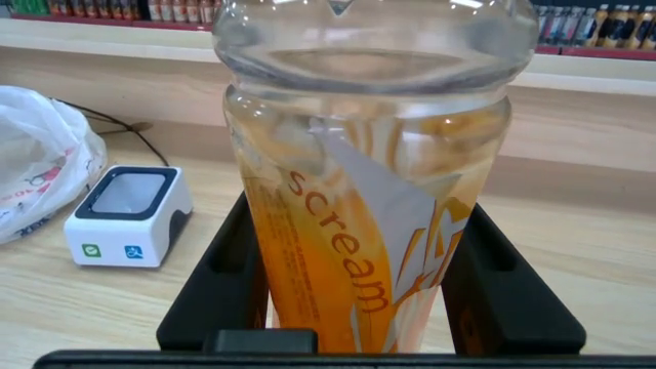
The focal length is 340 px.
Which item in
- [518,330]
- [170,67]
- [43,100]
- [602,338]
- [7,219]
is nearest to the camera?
[518,330]

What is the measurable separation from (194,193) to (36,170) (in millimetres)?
267

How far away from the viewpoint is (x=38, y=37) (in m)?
0.524

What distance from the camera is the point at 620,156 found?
0.538m

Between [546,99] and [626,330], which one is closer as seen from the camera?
[626,330]

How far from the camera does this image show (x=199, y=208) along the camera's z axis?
1.481ft

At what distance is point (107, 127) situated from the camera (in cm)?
65.3

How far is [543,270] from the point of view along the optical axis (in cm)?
37.4

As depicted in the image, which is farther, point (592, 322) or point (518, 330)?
point (592, 322)

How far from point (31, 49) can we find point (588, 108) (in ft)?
3.273

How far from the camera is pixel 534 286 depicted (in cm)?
7.6

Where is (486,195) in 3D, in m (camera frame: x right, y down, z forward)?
(0.233, 0.017, 0.484)

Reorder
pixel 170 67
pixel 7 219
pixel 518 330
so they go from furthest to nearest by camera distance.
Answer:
pixel 170 67
pixel 7 219
pixel 518 330

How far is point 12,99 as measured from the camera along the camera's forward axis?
49.1cm

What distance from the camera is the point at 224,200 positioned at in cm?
46.7

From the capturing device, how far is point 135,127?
0.653m

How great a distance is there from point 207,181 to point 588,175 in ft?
1.983

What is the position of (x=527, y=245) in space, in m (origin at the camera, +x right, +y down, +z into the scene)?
(0.245, 0.076, 0.404)

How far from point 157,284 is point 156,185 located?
0.111 m

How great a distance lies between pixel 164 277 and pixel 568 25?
1.949m

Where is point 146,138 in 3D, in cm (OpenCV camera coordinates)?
(-33.9, -8.4, 61.7)

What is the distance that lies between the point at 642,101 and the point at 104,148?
825mm

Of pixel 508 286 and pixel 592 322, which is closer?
pixel 508 286
